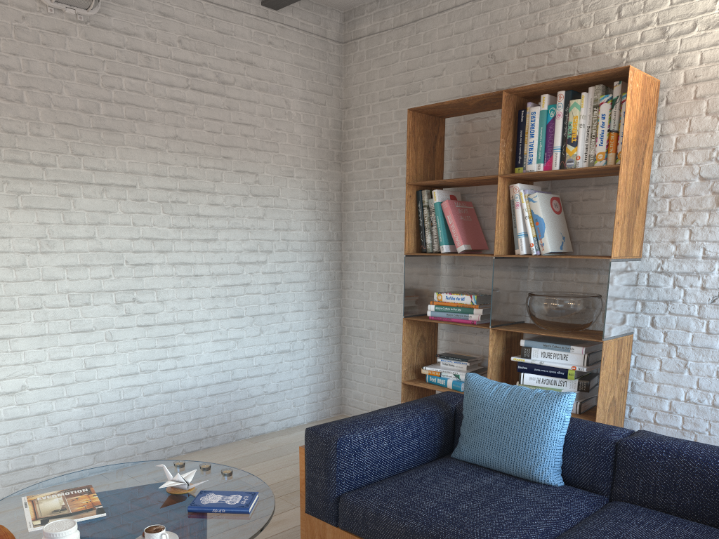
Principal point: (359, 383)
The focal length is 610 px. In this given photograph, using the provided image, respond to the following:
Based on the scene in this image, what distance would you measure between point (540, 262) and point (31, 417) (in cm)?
305

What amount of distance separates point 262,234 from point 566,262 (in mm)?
2044

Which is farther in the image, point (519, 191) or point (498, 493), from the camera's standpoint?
point (519, 191)

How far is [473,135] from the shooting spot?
151 inches

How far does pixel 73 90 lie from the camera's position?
3276mm

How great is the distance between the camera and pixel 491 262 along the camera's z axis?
3883mm

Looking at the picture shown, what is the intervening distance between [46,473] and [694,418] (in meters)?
3.56

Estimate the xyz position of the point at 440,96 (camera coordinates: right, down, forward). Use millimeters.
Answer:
(526, -1861, 3968)

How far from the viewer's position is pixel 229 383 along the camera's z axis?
4280 mm

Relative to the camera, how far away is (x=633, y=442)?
2407 millimetres

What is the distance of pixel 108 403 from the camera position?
3688 mm

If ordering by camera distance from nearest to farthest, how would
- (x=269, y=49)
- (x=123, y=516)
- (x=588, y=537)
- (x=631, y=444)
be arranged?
(x=588, y=537)
(x=123, y=516)
(x=631, y=444)
(x=269, y=49)

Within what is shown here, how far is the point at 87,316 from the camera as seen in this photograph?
11.5ft

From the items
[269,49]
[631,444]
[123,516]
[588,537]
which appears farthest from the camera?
[269,49]

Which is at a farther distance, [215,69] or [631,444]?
[215,69]

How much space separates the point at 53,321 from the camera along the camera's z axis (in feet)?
11.1

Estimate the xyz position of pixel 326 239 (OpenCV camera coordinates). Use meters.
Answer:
(-0.26, -1.10, 4.69)

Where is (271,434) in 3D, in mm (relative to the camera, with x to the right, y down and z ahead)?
(-656, 382, 4558)

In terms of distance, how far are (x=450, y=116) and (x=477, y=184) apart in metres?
0.52

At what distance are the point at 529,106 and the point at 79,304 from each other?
2683mm

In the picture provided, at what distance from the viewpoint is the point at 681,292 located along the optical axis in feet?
10.2

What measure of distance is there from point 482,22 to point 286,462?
117 inches

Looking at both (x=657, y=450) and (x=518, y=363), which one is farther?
(x=518, y=363)
